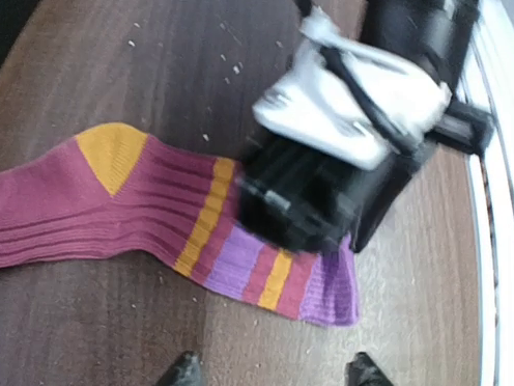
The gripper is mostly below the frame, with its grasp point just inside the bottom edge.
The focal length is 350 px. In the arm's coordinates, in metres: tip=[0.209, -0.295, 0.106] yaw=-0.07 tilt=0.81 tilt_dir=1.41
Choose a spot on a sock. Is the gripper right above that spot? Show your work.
Sock: pixel (113, 191)
Where the gripper would land: (258, 346)
Offset right in the picture ≈ -0.092 m
Offset up in the picture ≈ 0.088 m
Picture right, in the arm's axes = (cos(yaw), sin(yaw)) = (cos(-0.07), sin(-0.07)) = (0.998, -0.070)
Picture up, in the arm's axes = (-sin(yaw), cos(yaw)) = (0.070, 0.998)
Move = offset right × picture right + offset up × picture up = -0.092 × (0.998, -0.070) + 0.088 × (0.070, 0.998) = (-0.086, 0.094) m
New position = tip + move = (0.209, -0.295) + (-0.086, 0.094) = (0.123, -0.201) m
Distance to move = √((-0.086)² + 0.094²) = 0.127 m
Lined up (within 0.02 m)? 0.127 ≥ 0.02, so no
